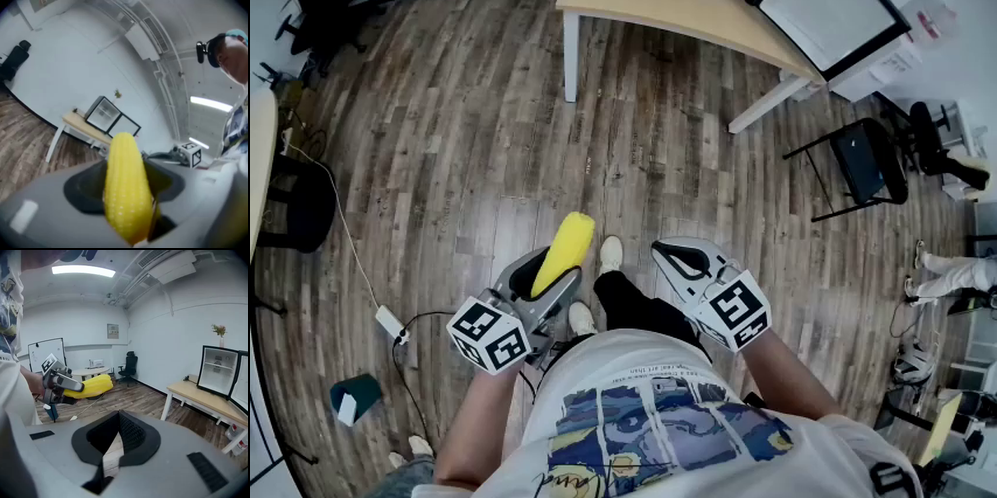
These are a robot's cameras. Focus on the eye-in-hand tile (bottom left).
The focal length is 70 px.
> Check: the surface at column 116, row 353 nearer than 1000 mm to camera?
Nope.
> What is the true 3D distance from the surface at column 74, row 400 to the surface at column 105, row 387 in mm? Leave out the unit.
135
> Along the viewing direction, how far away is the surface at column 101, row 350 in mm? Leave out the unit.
2438
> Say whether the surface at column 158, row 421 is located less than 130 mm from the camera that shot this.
Yep.
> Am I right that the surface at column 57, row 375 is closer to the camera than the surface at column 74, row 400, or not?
Yep.
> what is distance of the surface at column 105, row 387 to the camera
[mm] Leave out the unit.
194
